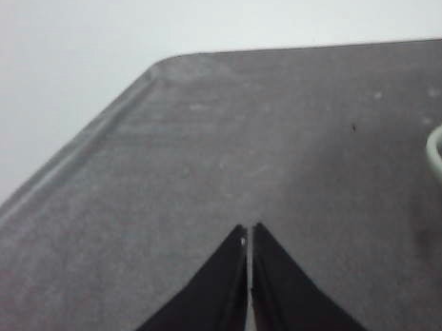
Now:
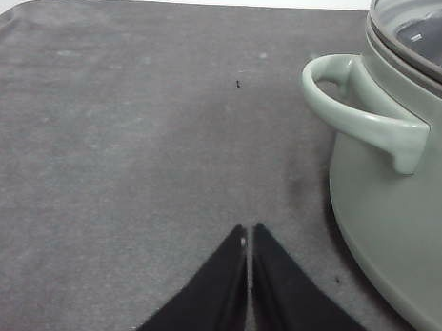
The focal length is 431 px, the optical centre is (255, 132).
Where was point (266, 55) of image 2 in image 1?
[380, 95]
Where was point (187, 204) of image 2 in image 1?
[315, 253]
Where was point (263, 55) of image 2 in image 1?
[377, 95]
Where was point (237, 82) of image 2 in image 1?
[353, 125]
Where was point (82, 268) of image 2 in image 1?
hidden
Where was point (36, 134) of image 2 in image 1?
[180, 185]
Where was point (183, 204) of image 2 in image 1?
[311, 253]
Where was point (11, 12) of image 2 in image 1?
[150, 72]
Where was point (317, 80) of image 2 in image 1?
out of view
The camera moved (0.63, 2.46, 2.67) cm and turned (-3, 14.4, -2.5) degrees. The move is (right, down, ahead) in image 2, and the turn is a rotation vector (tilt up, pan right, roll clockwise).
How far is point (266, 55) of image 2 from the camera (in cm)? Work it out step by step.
Same point in image 1: (380, 95)
Lens distortion: small
Corrected for the turn = (380, 95) rotated by (3, -14.4, 2.5) degrees = (271, 77)
Parallax in y = 77 - 55 = 22 px
Pixels from centre = 77 - 132 = -55 px
Depth = (focal length * move down - pixels from centre * move ahead) / parallax = (431 * 2.46 - (-55) * 2.67) / 22 = (1060.26 - (-146.85)) / 22 = 1207.11 / 22 = 54.9 cm
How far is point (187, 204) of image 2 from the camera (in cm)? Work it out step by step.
Same point in image 1: (315, 253)
Lens distortion: small
Corrected for the turn = (315, 253) rotated by (3, -14.4, 2.5) degrees = (201, 229)
Parallax in y = 229 - 204 = 25 px
Pixels from centre = 229 - 132 = 97 px
Depth = (focal length * move down - pixels from centre * move ahead) / parallax = (431 * 2.46 - 97 * 2.67) / 25 = (1060.26 - 258.99) / 25 = 801.27 / 25 = 32.1 cm
